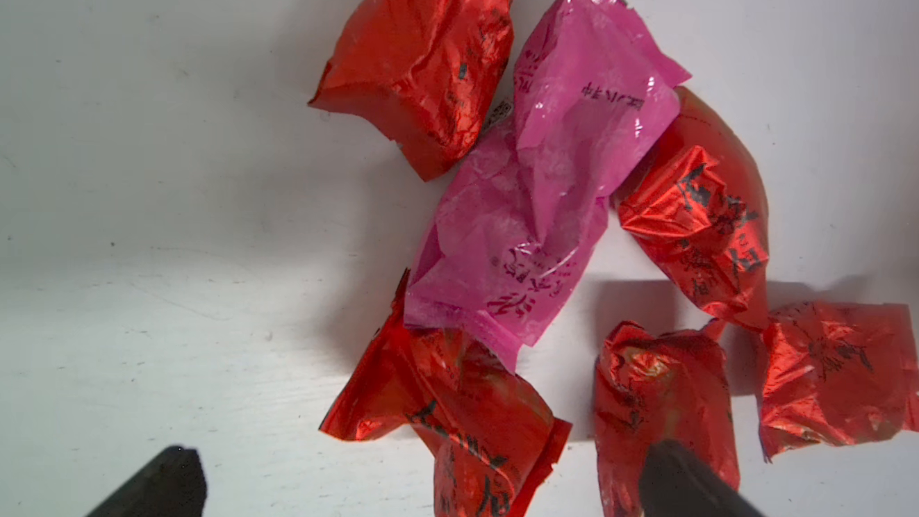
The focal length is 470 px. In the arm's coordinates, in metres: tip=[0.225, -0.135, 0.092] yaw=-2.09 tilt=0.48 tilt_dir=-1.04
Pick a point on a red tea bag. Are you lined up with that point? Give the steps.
Red tea bag: pixel (431, 381)
Spot straight below the gripper: (385, 359)
Offset right in the picture ≈ 0.013 m
Offset up in the picture ≈ -0.005 m
Picture right, in the arm's axes = (cos(yaw), sin(yaw)) = (cos(-2.09), sin(-2.09)) = (-0.496, -0.868)
Picture up, in the arm's axes = (-sin(yaw), cos(yaw)) = (0.868, -0.496)
Move = offset right × picture right + offset up × picture up = 0.013 × (-0.496, -0.868) + (-0.005) × (0.868, -0.496) = (-0.011, -0.009) m
New position = tip + move = (0.225, -0.135) + (-0.011, -0.009) = (0.214, -0.144) m
Length of the move = √((-0.011)² + (-0.009)²) = 0.014 m
Lined up (within 0.02 m)? 0.014 < 0.02, so yes
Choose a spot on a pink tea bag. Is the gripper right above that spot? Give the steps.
Pink tea bag: pixel (524, 213)
Spot straight below the gripper: (385, 359)
Offset right in the picture ≈ 0.043 m
Offset up in the picture ≈ 0.043 m
Picture right, in the arm's axes = (cos(yaw), sin(yaw)) = (cos(-2.09), sin(-2.09)) = (-0.496, -0.868)
Picture up, in the arm's axes = (-sin(yaw), cos(yaw)) = (0.868, -0.496)
Move = offset right × picture right + offset up × picture up = 0.043 × (-0.496, -0.868) + 0.043 × (0.868, -0.496) = (0.016, -0.059) m
New position = tip + move = (0.225, -0.135) + (0.016, -0.059) = (0.241, -0.194) m
Length of the move = √(0.016² + (-0.059)²) = 0.061 m
Lined up (within 0.02 m)? 0.061 ≥ 0.02, so no
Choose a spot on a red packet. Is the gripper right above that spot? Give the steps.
Red packet: pixel (412, 74)
Spot straight below the gripper: (385, 359)
Offset right in the picture ≈ 0.008 m
Offset up in the picture ≈ 0.083 m
Picture right, in the arm's axes = (cos(yaw), sin(yaw)) = (cos(-2.09), sin(-2.09)) = (-0.496, -0.868)
Picture up, in the arm's axes = (-sin(yaw), cos(yaw)) = (0.868, -0.496)
Move = offset right × picture right + offset up × picture up = 0.008 × (-0.496, -0.868) + 0.083 × (0.868, -0.496) = (0.068, -0.048) m
New position = tip + move = (0.225, -0.135) + (0.068, -0.048) = (0.293, -0.183) m
Length of the move = √(0.068² + (-0.048)²) = 0.083 m
Lined up (within 0.02 m)? 0.083 ≥ 0.02, so no
